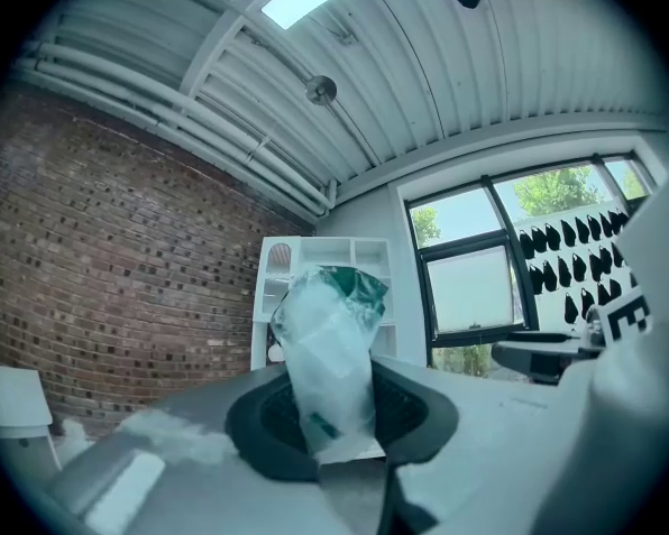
* **camera depth of pixel (255,155):** 4 ft
* **pixel (419,137) camera distance:** 4 ft
* **pixel (408,192) depth value:** 5 ft
* **pixel (468,328) depth estimate:** 4 ft
